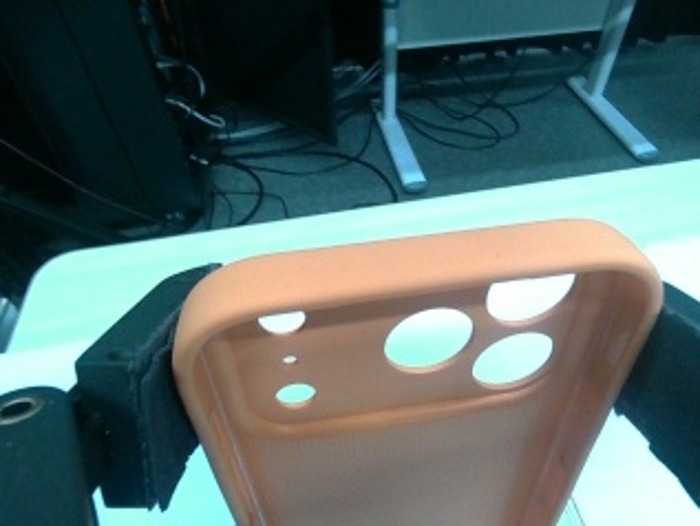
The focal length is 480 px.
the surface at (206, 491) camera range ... 22.0 centimetres
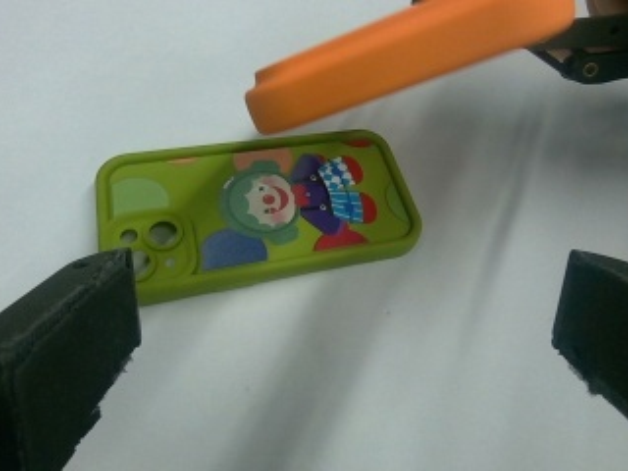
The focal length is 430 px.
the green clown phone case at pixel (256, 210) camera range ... 20.5 centimetres
